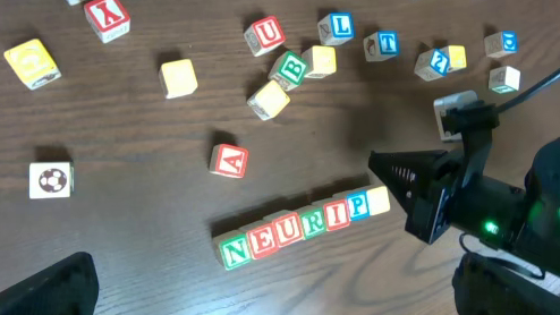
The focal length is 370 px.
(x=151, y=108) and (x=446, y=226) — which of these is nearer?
(x=446, y=226)

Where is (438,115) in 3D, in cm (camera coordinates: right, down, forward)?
(14.1, -3.8, 33.0)

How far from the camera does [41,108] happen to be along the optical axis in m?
0.34

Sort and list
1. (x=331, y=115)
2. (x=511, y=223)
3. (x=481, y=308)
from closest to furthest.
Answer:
(x=481, y=308), (x=511, y=223), (x=331, y=115)

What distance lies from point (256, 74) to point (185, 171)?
0.14 metres

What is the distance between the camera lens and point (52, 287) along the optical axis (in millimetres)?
82

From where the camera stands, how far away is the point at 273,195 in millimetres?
426

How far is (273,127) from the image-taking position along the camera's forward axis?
0.43 metres

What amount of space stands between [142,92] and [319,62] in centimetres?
19.8

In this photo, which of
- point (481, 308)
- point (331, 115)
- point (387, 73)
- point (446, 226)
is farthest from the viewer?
point (387, 73)

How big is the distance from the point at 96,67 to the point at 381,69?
13.69 inches

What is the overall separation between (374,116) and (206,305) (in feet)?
1.01

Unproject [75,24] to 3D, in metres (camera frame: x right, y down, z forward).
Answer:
(-0.202, -0.132, 0.353)

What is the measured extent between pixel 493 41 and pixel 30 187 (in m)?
0.64

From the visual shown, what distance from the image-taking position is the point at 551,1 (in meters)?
0.65

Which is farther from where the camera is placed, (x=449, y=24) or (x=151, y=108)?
(x=449, y=24)

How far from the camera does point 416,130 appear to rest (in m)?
0.51

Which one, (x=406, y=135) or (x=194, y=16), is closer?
(x=194, y=16)

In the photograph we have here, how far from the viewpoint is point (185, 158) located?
389mm

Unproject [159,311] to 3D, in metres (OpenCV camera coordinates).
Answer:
(-0.122, 0.155, 0.373)

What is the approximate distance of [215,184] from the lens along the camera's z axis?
15.79 inches

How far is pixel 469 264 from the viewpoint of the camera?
0.09m

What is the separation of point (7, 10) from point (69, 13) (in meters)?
0.05
